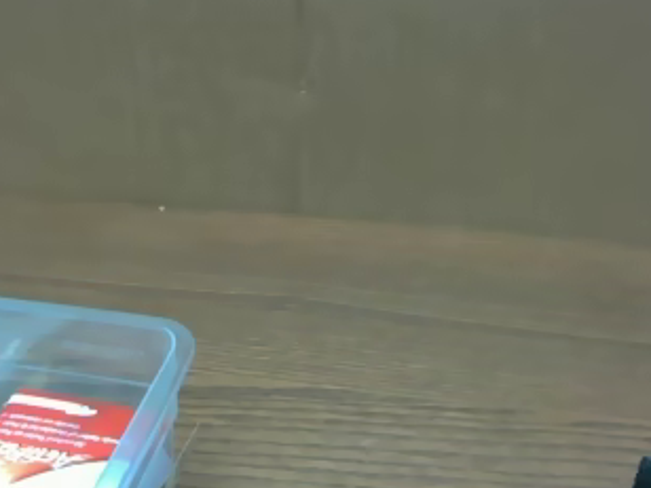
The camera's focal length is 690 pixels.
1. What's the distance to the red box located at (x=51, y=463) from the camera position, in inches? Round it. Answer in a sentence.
The red box located at (x=51, y=463) sits 10 in from the camera.
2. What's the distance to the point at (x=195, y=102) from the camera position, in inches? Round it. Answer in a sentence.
The point at (x=195, y=102) sits 24 in from the camera.
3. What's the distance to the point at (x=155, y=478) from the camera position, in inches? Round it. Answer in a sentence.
The point at (x=155, y=478) sits 10 in from the camera.
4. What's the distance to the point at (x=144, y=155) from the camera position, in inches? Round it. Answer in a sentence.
The point at (x=144, y=155) sits 25 in from the camera.
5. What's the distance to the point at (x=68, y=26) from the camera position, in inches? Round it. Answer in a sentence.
The point at (x=68, y=26) sits 23 in from the camera.
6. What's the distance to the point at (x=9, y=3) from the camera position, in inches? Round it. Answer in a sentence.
The point at (x=9, y=3) sits 23 in from the camera.
